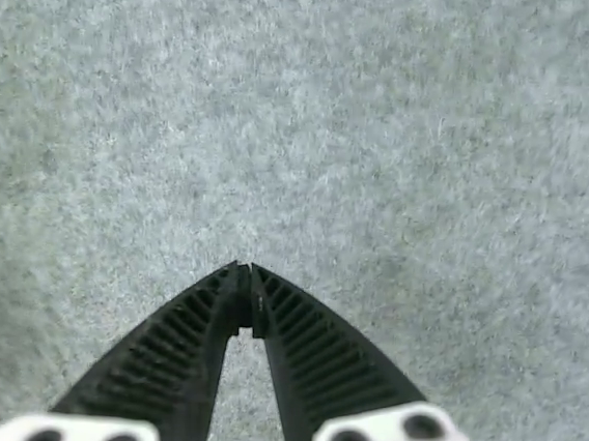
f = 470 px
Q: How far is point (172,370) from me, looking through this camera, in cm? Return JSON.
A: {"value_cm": 9.1}
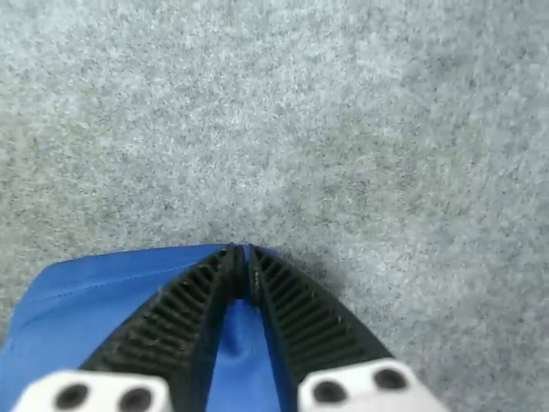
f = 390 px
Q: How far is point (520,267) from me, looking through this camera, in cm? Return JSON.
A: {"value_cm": 15.1}
